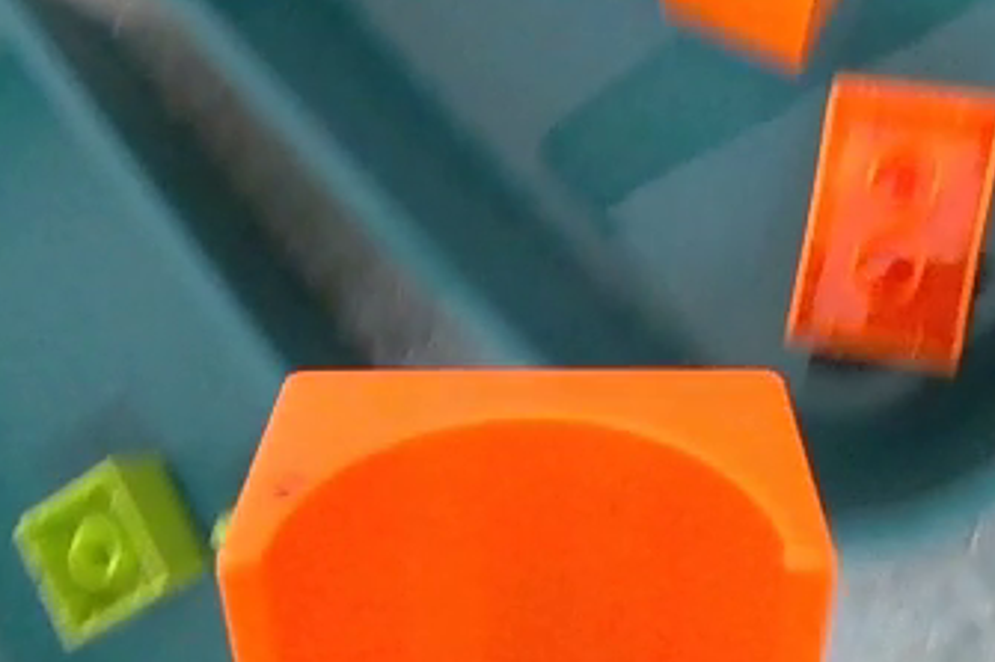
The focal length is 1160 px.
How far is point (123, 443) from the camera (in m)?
0.296
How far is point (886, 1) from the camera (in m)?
0.235
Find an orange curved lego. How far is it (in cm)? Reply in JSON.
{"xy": [530, 598], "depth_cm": 6.1}
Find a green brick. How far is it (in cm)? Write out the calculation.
Position in the image: (108, 544)
Endpoints: (36, 582), (183, 506)
Apparent size = √((183 − 36)² + (582 − 506)²) = 165 px
Real size ≈ 3.8 cm
Depth = focal length × real size / apparent size = 1160 × 3.8 / 165 = 26.7 cm
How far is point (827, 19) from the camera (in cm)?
23.9
